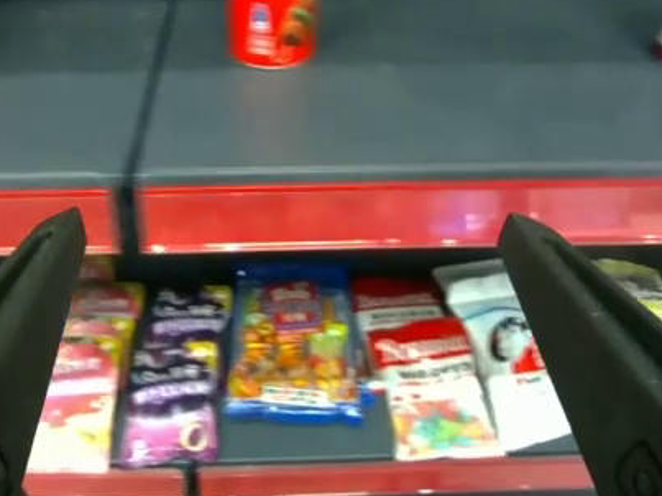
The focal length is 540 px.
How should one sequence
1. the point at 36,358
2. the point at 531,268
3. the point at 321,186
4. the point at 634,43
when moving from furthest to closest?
the point at 634,43 → the point at 321,186 → the point at 531,268 → the point at 36,358

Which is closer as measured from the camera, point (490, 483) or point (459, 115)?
point (459, 115)

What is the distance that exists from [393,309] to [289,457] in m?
0.24

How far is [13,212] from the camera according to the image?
295mm

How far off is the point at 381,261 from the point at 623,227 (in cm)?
47.6

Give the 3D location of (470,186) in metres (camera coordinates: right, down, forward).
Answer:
(0.079, -0.035, 0.325)

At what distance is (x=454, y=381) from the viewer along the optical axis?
0.67 meters

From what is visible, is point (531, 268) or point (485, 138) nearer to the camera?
point (531, 268)

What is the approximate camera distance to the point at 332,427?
2.109 feet

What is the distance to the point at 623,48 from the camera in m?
0.47

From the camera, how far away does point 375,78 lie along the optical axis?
41.1cm

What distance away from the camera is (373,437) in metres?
0.64

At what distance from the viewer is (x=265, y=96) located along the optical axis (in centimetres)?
38.1

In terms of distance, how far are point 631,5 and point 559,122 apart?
253 mm

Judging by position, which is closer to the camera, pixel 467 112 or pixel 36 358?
pixel 36 358

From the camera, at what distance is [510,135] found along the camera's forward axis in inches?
14.24

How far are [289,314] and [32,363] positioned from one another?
0.63 metres

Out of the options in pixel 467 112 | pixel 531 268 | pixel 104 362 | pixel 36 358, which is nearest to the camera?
pixel 36 358

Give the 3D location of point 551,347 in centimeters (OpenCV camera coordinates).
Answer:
(4.3, 2.0, 11.2)

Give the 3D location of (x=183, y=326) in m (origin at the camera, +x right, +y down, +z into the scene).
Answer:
(-0.198, 0.105, 0.700)

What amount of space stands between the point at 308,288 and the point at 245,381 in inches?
6.62

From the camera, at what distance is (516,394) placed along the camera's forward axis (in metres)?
0.68

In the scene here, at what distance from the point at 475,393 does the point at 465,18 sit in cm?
41.8
